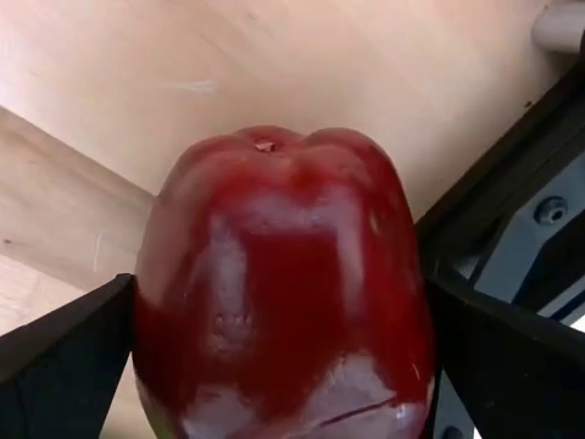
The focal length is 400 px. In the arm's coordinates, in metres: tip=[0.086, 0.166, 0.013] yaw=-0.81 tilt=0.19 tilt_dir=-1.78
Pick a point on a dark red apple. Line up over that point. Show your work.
Dark red apple: at (280, 285)
Spot straight below the gripper: (285, 290)
Error right in the image ~ -0.007 m
Error up in the image ~ 0.023 m
Image right, in the arm's axes = (cos(yaw), sin(yaw)) = (cos(-0.81), sin(-0.81)) = (0.689, -0.724)
Image up, in the arm's axes = (-sin(yaw), cos(yaw)) = (0.724, 0.689)
Move = error right * image right + error up * image up = -0.007 * (0.689, -0.724) + 0.023 * (0.724, 0.689) = (0.012, 0.021) m
New position = tip + move = (0.086, 0.166) + (0.012, 0.021) = (0.098, 0.187) m
Distance to move = sqrt(0.012**2 + 0.021**2) = 0.024 m
Lined up before the move (within 0.02 m)? 0.024 >= 0.02, so no
